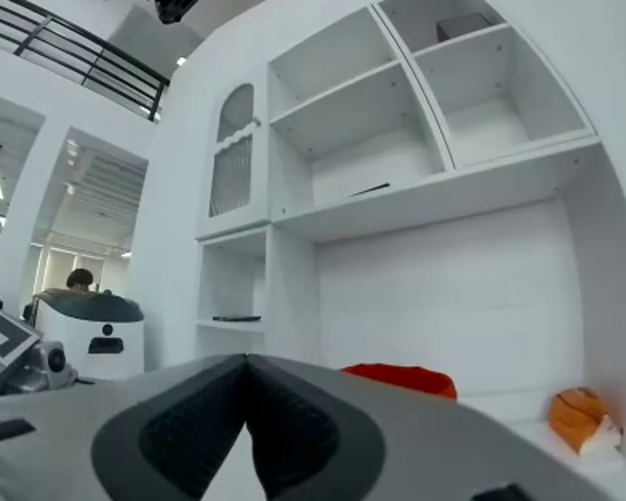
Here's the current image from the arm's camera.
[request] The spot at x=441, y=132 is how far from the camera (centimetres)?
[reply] Roughly 40.3 centimetres.
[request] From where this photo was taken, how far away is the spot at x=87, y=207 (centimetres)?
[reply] Around 238.0 centimetres.
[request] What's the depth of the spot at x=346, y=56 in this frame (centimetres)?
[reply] Looks like 67.1 centimetres.
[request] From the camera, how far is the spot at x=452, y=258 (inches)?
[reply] Approximately 21.9 inches.
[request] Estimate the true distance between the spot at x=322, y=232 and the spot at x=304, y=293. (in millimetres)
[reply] They're about 163 millimetres apart.
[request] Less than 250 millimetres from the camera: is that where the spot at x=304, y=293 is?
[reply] No.
